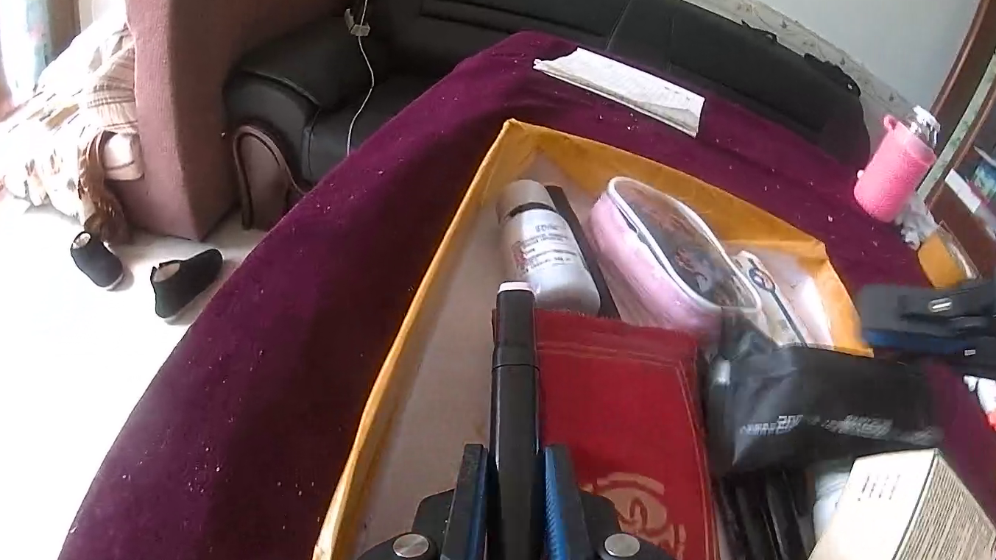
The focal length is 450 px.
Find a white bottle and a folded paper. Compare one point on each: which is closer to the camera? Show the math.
White bottle: pixel (546, 246), depth ≈ 17.7 cm
Folded paper: pixel (620, 87), depth ≈ 43.4 cm
Compare the depths: 17.7 < 43.4
Answer: white bottle
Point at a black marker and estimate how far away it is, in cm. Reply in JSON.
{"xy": [514, 408], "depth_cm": 12.1}
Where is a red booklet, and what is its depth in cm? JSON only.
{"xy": [620, 430], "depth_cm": 13.3}
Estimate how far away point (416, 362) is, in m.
0.15
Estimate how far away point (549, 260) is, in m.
0.17
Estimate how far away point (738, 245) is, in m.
0.25
